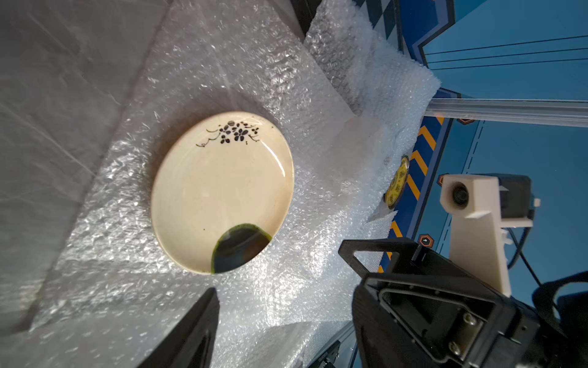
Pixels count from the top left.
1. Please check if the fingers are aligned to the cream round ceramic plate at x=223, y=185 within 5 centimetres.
Nope.
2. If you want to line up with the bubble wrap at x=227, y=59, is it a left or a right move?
Left.
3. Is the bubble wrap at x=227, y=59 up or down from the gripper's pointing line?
Up.
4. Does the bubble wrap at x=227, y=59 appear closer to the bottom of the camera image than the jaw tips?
Nope.
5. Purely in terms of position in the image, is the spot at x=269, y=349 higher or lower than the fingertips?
Lower.
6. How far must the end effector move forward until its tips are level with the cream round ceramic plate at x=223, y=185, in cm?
12.3 centimetres.
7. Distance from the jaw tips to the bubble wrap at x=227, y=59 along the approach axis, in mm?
141 millimetres.
